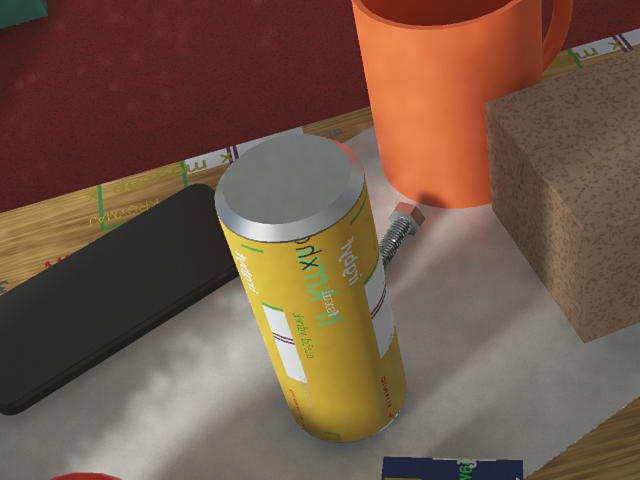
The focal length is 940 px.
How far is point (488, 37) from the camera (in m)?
0.41
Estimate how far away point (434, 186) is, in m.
0.48
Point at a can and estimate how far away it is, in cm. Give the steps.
Pixel: (316, 282)
Opposite edges: (250, 302), (384, 275)
Apparent size = √((384 − 250)² + (302 − 275)²) = 137 px
Actual size ≈ 5.1 cm
Depth = focal length × actual size ÷ apparent size = 940 × 5.1 ÷ 137 = 35.0 cm
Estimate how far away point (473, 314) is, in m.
0.44
